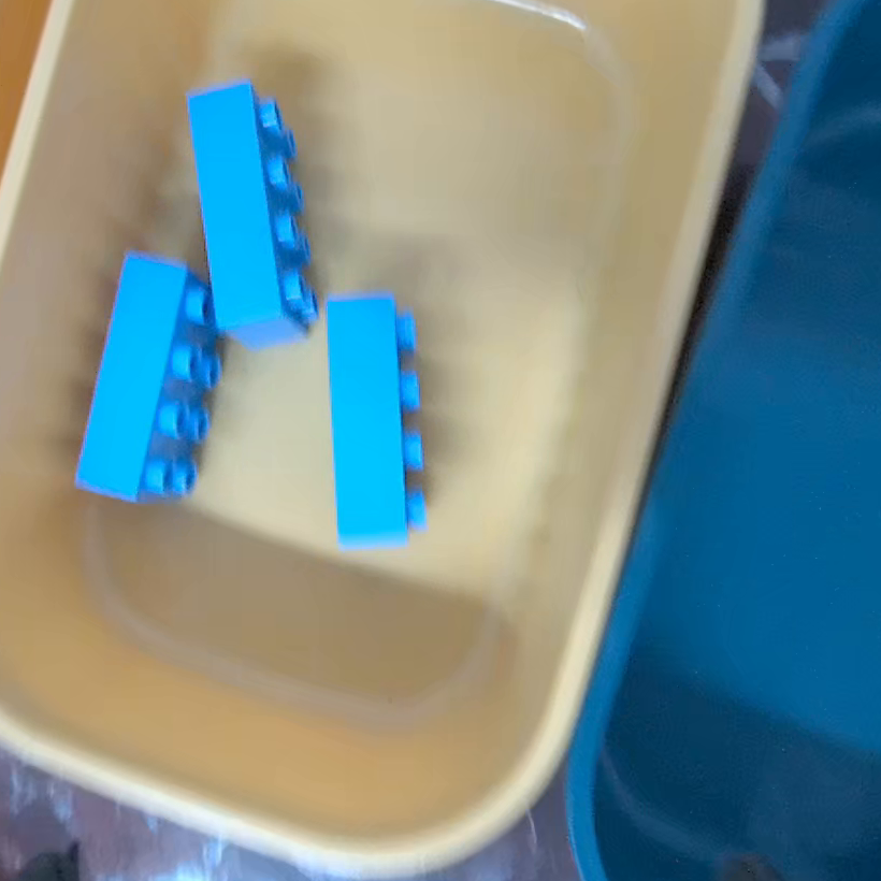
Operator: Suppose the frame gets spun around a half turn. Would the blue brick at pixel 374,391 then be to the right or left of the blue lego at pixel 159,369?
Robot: left
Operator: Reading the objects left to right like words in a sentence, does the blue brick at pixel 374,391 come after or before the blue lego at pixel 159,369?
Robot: after
